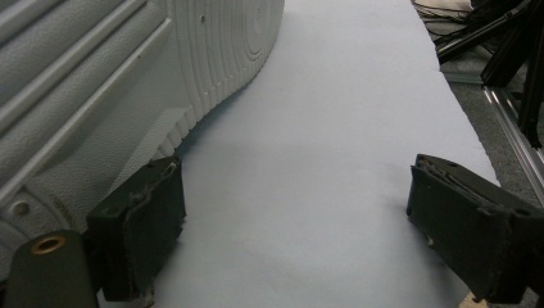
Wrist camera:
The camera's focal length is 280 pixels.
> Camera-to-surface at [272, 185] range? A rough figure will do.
11cm
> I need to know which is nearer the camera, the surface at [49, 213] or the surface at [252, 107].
The surface at [49, 213]
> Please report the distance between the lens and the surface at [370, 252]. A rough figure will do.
9cm
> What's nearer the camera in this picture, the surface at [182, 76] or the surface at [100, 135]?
The surface at [100, 135]
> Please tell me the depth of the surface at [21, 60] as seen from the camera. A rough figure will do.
5cm
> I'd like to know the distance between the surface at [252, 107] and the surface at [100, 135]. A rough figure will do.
8cm
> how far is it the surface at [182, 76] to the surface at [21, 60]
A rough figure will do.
5cm
